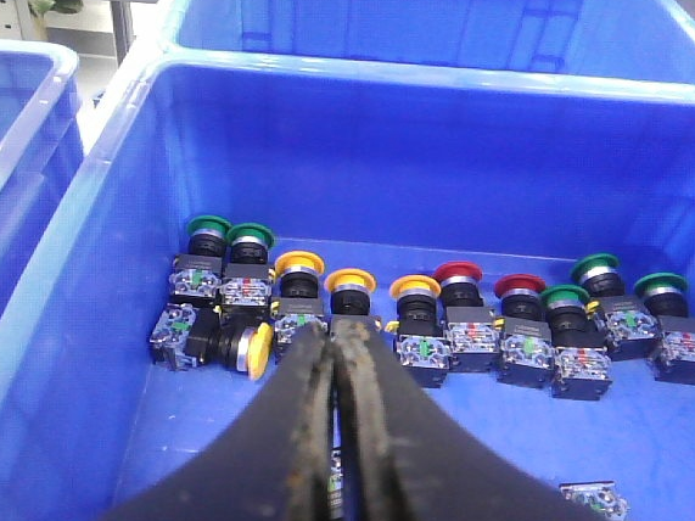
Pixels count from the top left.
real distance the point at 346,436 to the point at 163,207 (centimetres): 34.3
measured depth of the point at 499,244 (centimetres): 50.5
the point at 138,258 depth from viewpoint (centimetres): 36.3
